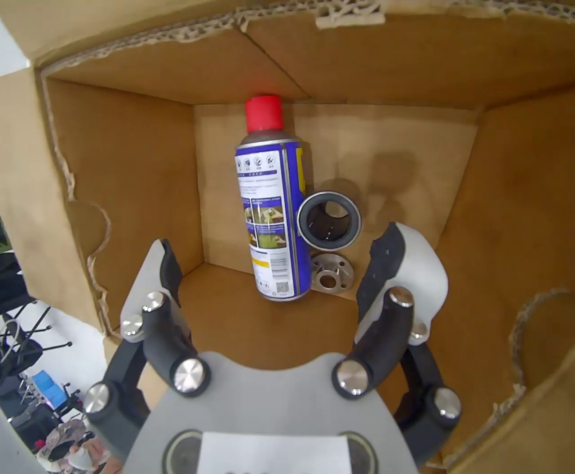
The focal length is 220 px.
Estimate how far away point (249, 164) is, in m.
0.18
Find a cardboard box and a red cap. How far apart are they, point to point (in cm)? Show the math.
Cardboard box: at (442, 107), depth: about 16.8 cm
Red cap: at (262, 109), depth: about 17.9 cm
Gap across the image: about 15.2 cm
Depth gap = 17.9 - 16.8 = 1.1 cm
Straight-line distance = sqrt(gap across the image^2 + depth gap^2) = sqrt(15.2^2 + 1.1^2) = 15.2 cm
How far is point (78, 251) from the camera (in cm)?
16.7
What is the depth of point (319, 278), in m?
0.24
